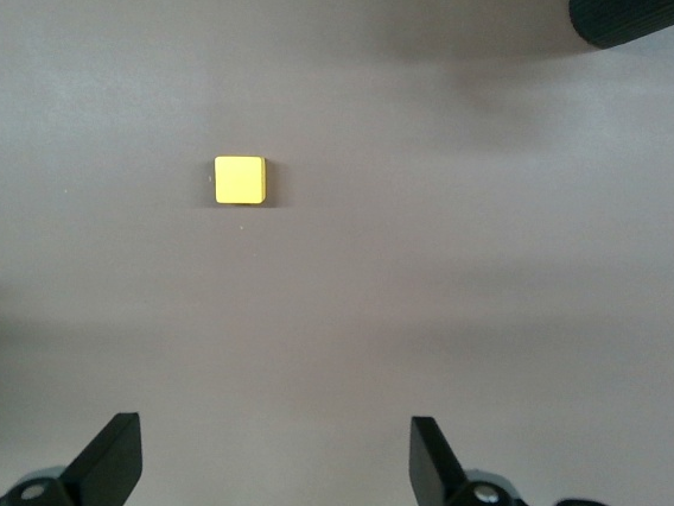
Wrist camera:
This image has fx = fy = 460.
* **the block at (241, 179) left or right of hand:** Left
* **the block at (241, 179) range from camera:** 49.6 centimeters
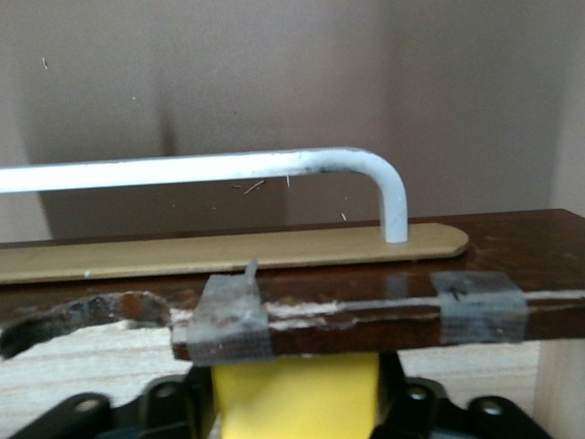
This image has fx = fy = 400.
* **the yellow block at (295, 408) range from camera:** 12.4 centimeters
